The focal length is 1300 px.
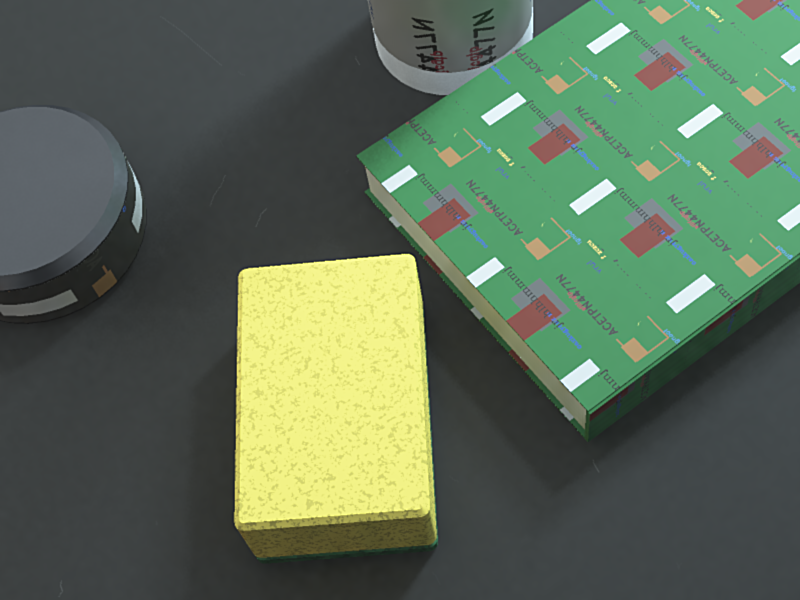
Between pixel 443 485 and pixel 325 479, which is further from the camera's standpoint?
pixel 443 485

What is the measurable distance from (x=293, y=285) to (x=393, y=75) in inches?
5.16

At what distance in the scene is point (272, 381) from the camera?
442 millimetres

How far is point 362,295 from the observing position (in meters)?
0.455

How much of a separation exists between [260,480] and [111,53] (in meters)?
0.236

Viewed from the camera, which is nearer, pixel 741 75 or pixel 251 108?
pixel 741 75

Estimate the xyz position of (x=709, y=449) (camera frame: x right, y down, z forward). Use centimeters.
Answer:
(10.9, 5.3, 45.6)

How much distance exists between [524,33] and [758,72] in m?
0.096

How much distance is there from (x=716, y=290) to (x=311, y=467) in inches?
6.09

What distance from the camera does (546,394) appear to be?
471mm

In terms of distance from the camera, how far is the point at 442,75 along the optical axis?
1.738 ft

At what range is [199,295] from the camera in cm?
50.7

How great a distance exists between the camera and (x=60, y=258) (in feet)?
1.576

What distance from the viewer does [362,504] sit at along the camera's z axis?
0.418 meters

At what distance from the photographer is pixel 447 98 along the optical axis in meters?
0.508

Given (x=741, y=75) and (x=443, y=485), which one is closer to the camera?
(x=443, y=485)

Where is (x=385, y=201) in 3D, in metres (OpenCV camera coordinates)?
(-0.006, -0.039, 0.511)

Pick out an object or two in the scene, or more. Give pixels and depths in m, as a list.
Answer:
- sponge (333, 411): 0.435 m
